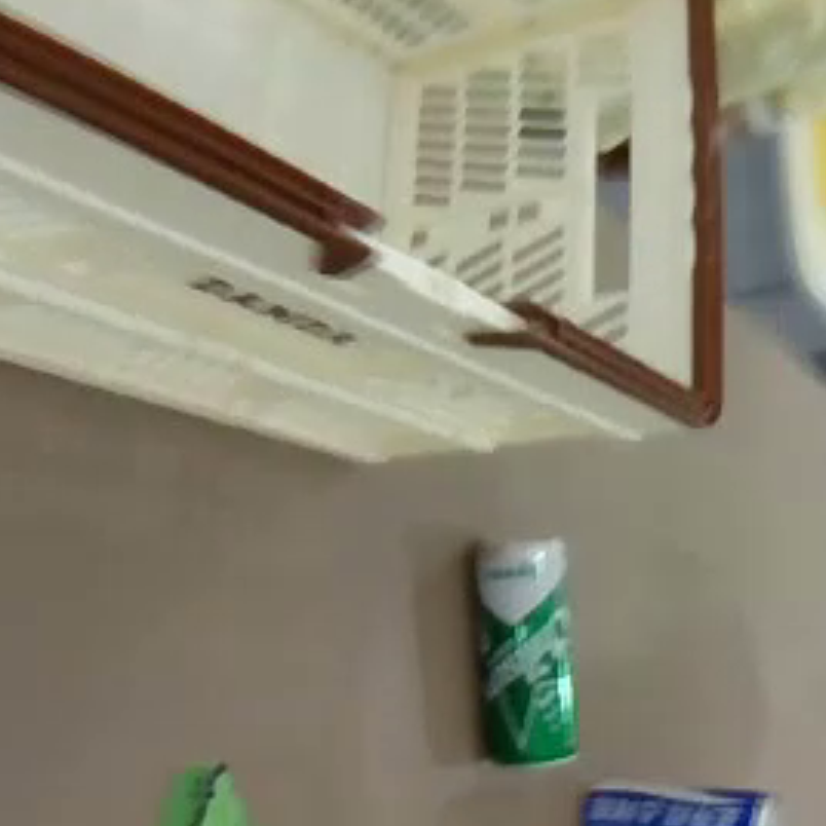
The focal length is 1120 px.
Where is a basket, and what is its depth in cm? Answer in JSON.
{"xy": [53, 269], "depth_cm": 32.3}
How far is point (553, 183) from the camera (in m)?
0.56
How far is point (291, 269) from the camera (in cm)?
31.3
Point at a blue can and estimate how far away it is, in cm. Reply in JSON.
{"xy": [682, 818], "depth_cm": 69.6}
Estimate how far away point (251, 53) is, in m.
0.54
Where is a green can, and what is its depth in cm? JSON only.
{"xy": [528, 648], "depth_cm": 63.6}
